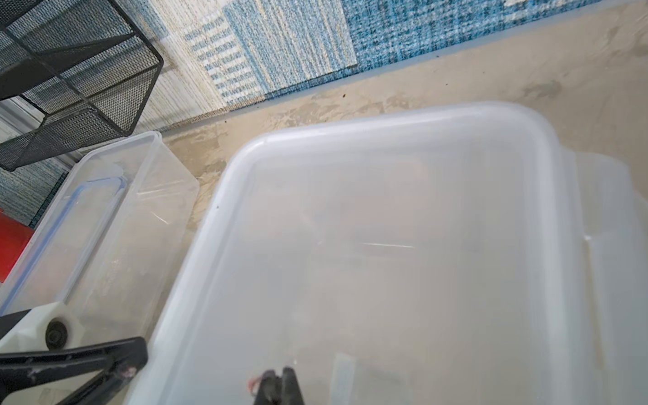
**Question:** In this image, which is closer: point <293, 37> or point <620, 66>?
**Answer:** point <620, 66>

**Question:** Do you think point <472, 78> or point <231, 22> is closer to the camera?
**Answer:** point <472, 78>

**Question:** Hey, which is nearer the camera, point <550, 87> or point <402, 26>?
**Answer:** point <550, 87>

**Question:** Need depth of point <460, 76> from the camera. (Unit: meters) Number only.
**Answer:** 0.315

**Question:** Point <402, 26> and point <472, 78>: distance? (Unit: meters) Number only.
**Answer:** 0.108

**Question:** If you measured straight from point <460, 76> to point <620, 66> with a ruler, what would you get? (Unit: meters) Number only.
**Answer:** 0.103

